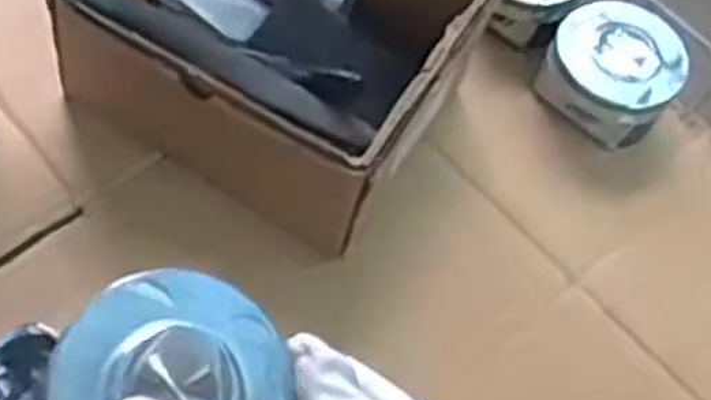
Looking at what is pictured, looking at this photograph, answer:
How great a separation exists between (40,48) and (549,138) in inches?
12.19

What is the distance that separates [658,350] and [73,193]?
33.4cm

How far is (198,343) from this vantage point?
31.1 cm

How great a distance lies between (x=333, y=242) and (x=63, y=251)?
14.9cm

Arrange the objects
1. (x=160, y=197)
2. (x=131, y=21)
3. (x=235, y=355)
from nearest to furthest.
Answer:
(x=235, y=355) < (x=131, y=21) < (x=160, y=197)

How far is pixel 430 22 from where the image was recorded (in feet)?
1.908

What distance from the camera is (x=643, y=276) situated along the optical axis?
0.591m

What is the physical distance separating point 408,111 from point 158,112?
0.510 feet

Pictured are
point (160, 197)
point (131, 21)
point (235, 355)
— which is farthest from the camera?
point (160, 197)

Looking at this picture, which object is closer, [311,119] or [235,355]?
[235,355]

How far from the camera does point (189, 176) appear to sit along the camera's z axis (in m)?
0.585

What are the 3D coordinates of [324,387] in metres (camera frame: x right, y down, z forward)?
(-0.010, 0.057, 0.315)

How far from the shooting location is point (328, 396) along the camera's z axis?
0.315 meters

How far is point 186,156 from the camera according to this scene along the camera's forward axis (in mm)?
585

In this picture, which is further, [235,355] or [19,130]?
[19,130]

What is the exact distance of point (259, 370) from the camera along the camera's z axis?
12.44 inches

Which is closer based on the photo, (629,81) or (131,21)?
(131,21)

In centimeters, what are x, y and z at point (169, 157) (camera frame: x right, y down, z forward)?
(-10.8, -2.5, 58.7)

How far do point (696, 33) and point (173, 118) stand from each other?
0.314 meters

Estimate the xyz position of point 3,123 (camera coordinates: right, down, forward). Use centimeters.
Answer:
(-20.5, -4.5, 57.9)

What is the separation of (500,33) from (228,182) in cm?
20.2

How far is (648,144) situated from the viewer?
2.091 ft

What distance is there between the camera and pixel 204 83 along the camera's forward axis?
1.641 ft
